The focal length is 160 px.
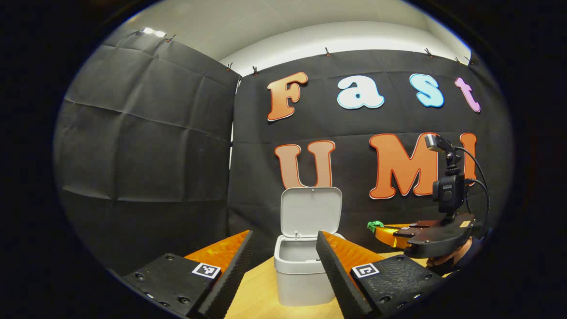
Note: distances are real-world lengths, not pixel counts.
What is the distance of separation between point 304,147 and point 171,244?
3.139 ft

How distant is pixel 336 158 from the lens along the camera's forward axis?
753 mm

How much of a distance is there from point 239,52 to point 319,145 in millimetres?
2525

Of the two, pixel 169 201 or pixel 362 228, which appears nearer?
pixel 169 201

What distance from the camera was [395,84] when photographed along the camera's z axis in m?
0.608

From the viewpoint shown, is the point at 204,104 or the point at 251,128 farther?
the point at 251,128

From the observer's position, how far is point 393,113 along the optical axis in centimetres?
61.4

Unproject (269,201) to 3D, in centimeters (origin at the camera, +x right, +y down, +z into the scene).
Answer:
(-8.8, 29.5, 91.0)

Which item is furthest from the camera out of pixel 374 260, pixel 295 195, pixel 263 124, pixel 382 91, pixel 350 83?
pixel 263 124

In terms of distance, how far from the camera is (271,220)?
895mm

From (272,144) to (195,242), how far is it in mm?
837

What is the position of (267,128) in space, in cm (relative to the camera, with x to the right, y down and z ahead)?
(-10.4, -22.8, 98.4)

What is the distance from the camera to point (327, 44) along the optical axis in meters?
0.918

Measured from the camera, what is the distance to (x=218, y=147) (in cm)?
94.0

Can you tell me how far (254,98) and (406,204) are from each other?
1.249 meters

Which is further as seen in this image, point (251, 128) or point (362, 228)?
point (251, 128)

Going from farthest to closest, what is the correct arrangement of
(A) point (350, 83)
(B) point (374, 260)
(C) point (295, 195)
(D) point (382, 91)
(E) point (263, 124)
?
(E) point (263, 124) → (A) point (350, 83) → (D) point (382, 91) → (C) point (295, 195) → (B) point (374, 260)

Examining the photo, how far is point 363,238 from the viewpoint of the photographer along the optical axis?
674 millimetres

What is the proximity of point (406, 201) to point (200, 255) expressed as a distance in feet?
2.719

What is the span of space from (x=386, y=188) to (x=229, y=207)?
94.7cm

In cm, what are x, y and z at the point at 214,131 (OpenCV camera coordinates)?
(-44.9, -20.8, 91.3)

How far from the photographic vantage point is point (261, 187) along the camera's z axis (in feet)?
3.072

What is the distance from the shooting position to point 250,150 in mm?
995
